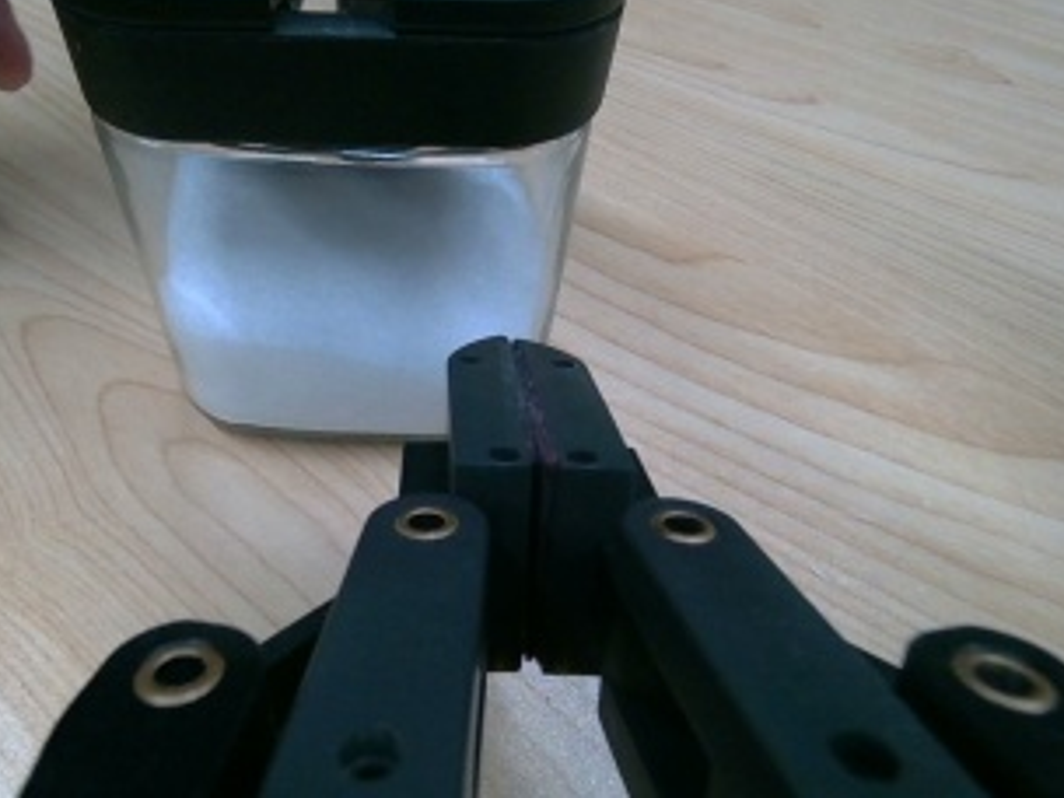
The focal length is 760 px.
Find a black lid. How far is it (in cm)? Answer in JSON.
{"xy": [316, 54], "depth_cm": 8.8}
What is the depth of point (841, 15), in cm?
29.4
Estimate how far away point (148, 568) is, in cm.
12.9
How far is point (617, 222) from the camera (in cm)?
20.0
